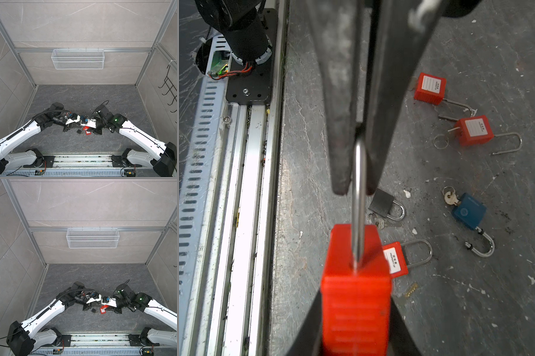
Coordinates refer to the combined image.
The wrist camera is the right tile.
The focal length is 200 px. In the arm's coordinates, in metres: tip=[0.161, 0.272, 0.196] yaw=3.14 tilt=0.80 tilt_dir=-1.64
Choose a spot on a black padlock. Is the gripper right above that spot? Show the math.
Black padlock: at (381, 202)
Going straight down, the gripper lands at: (351, 292)
Gap right in the image ≈ 0.055 m
Gap up in the image ≈ 0.078 m
Image right, in the arm's axes = (cos(yaw), sin(yaw)) = (cos(3.14), sin(3.14)) = (-1.000, 0.002)
Image up, in the arm's axes = (-sin(yaw), cos(yaw)) = (-0.002, -1.000)
Move = gap right × image right + gap up × image up = 0.055 × (-1.000, 0.002) + 0.078 × (-0.002, -1.000) = (-0.055, -0.078) m
Target = tip + move = (0.161, 0.272) + (-0.055, -0.078) = (0.106, 0.194) m
Length of the move = √((-0.055)² + (-0.078)²) = 0.095 m
Lined up (within 0.02 m)? 0.095 ≥ 0.02, so no
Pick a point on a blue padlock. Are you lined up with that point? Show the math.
Blue padlock: at (467, 211)
Going straight down, the gripper lands at: (351, 292)
Gap right in the image ≈ 0.177 m
Gap up in the image ≈ 0.065 m
Image right, in the arm's axes = (cos(yaw), sin(yaw)) = (cos(3.14), sin(3.14)) = (-1.000, 0.002)
Image up, in the arm's axes = (-sin(yaw), cos(yaw)) = (-0.002, -1.000)
Move = gap right × image right + gap up × image up = 0.177 × (-1.000, 0.002) + 0.065 × (-0.002, -1.000) = (-0.177, -0.065) m
Target = tip + move = (0.161, 0.272) + (-0.177, -0.065) = (-0.016, 0.207) m
Length of the move = √((-0.177)² + (-0.065)²) = 0.189 m
Lined up (within 0.02 m)? 0.189 ≥ 0.02, so no
